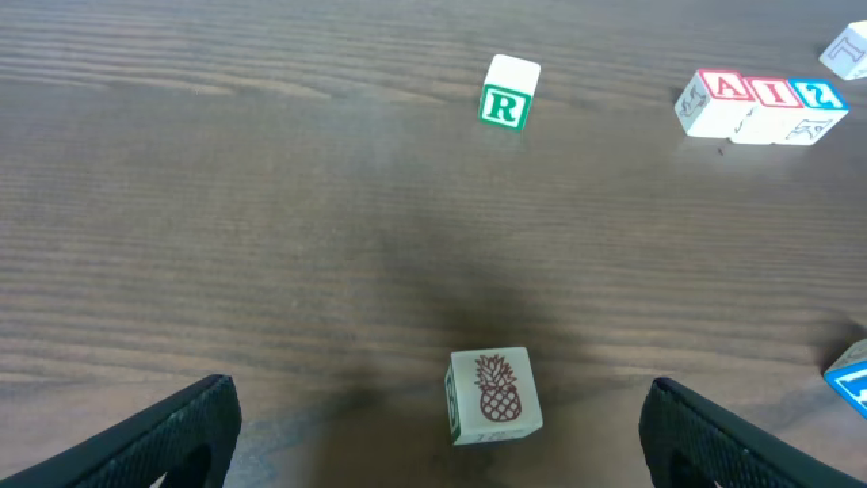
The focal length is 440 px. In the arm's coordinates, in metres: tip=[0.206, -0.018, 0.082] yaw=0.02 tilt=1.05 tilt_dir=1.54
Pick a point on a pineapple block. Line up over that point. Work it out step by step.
Pineapple block: pixel (495, 412)
Spot straight below the gripper: (414, 461)
Error right in the image ≈ 0.026 m
Error up in the image ≈ 0.012 m
Image right, in the arm's axes = (cos(yaw), sin(yaw)) = (cos(0.02), sin(0.02)) = (1.000, 0.020)
Image up, in the arm's axes = (-sin(yaw), cos(yaw)) = (-0.020, 1.000)
Move = error right · image right + error up · image up = 0.026 · (1.000, 0.020) + 0.012 · (-0.020, 1.000) = (0.026, 0.013) m
New position = tip + move = (0.206, -0.018) + (0.026, 0.013) = (0.232, -0.005) m
Distance to move = √(0.026² + 0.013²) = 0.029 m
Lined up already (within 0.02 m)? 0.029 ≥ 0.02, so no
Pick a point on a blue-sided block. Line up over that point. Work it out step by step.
Blue-sided block: pixel (847, 372)
Spot straight below the gripper: (414, 461)
Error right in the image ≈ 0.191 m
Error up in the image ≈ 0.037 m
Image right, in the arm's axes = (cos(yaw), sin(yaw)) = (cos(0.02), sin(0.02)) = (1.000, 0.020)
Image up, in the arm's axes = (-sin(yaw), cos(yaw)) = (-0.020, 1.000)
Move = error right · image right + error up · image up = 0.191 · (1.000, 0.020) + 0.037 · (-0.020, 1.000) = (0.190, 0.041) m
New position = tip + move = (0.206, -0.018) + (0.190, 0.041) = (0.396, 0.023) m
Distance to move = √(0.190² + 0.041²) = 0.194 m
Lined up already (within 0.02 m)? 0.194 ≥ 0.02, so no
